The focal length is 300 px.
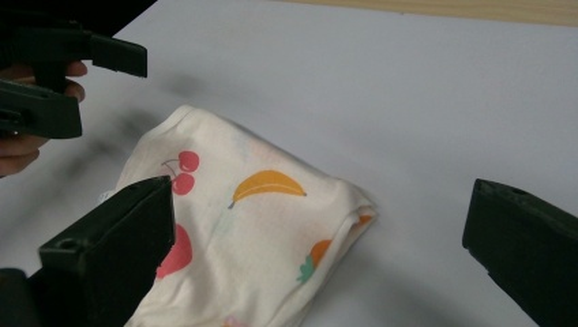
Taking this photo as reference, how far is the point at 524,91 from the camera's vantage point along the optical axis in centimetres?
17.0

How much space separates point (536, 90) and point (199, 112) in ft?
0.684

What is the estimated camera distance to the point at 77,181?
10.26 inches

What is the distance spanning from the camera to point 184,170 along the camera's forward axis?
19.2 centimetres

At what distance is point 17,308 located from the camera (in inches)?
1.80

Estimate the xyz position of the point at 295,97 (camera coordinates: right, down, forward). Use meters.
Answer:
(0.006, -0.053, 0.232)

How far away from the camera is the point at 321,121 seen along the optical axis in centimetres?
20.8

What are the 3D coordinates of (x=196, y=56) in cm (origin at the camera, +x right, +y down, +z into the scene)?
(-10.0, -11.9, 32.5)

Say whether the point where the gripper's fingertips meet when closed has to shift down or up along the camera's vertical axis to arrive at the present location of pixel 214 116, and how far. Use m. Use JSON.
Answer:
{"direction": "up", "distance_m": 0.041}

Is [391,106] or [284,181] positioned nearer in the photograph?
[284,181]

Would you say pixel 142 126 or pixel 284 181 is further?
pixel 142 126

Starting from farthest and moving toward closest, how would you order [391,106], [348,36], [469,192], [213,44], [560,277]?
[213,44] → [348,36] → [391,106] → [469,192] → [560,277]

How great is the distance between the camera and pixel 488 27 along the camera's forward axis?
0.208m

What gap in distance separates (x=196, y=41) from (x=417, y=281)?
1.098 feet

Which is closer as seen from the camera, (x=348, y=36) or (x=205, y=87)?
(x=348, y=36)

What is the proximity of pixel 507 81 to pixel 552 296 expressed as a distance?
158 millimetres

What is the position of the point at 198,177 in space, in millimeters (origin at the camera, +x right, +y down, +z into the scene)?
(-58, 9, 192)

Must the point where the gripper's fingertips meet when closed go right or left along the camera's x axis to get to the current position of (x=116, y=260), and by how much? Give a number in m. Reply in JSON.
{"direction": "left", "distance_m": 0.046}

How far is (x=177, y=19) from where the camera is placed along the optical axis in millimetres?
405

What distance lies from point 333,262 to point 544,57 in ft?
0.587

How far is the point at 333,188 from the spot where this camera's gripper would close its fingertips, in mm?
46

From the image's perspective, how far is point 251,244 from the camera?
156mm

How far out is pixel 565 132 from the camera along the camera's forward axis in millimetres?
149

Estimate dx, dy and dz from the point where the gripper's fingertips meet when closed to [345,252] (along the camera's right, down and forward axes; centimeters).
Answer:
(1.9, 3.5, 3.4)

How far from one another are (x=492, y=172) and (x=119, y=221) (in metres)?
0.165

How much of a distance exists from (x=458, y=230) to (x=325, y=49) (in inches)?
7.18

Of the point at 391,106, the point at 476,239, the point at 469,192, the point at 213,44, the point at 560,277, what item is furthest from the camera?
the point at 213,44
